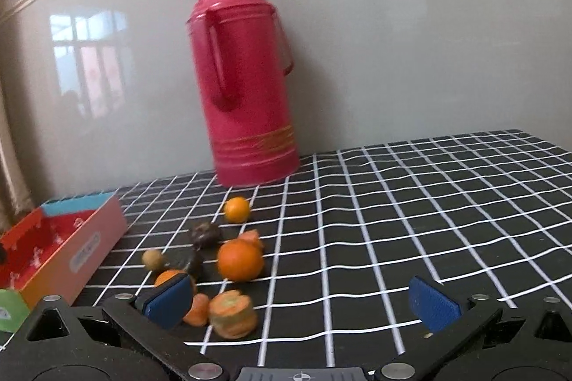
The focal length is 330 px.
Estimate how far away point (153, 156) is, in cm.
65.4
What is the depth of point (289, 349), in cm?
20.8
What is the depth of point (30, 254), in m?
0.366
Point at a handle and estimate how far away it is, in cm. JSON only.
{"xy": [276, 19], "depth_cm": 48.1}
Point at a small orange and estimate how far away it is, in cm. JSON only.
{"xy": [240, 259], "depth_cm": 28.0}
